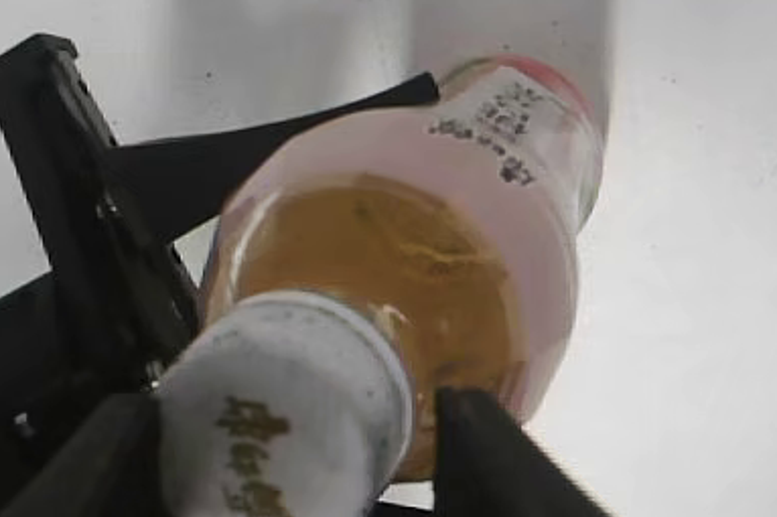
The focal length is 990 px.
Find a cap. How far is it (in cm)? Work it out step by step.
Position in the image: (285, 455)
Endpoints: (177, 363), (380, 494)
Apparent span = √((380 - 177)² + (494 - 363)²) = 242 px
True span ≈ 2.6 cm
Depth = focal length · true span / apparent span = 990 · 2.6 / 242 = 10.6 cm
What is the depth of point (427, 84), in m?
0.212
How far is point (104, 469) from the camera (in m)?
0.097
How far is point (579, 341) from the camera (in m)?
0.319
